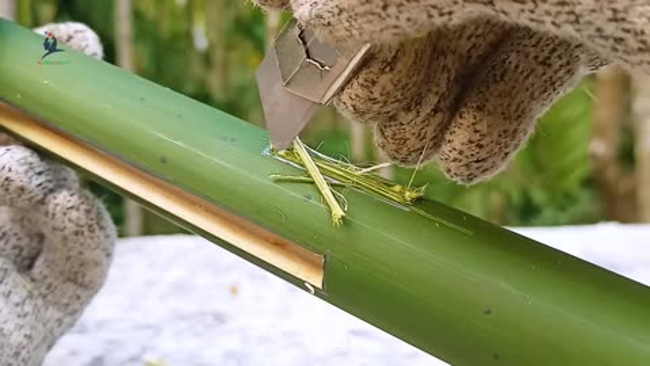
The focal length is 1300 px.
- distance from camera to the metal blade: 358 millimeters.
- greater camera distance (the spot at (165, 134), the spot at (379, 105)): The spot at (165, 134).
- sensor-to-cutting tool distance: 350 millimeters.
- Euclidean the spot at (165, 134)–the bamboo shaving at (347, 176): 60 millimeters.
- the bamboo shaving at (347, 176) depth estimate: 374 millimeters.
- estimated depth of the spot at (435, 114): 350 millimeters.
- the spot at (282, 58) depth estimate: 358 millimeters.
